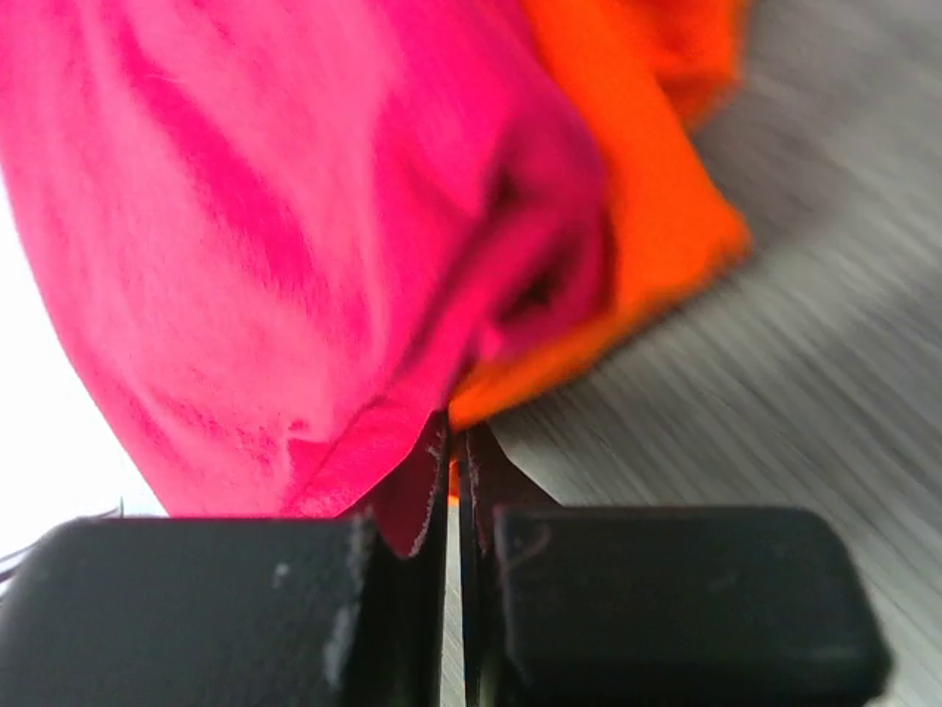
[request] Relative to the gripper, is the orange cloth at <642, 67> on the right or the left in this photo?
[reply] right
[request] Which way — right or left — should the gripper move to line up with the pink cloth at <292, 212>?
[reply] left
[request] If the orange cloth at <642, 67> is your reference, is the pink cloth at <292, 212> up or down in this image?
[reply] down
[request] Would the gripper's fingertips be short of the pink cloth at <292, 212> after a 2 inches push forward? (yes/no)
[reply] No
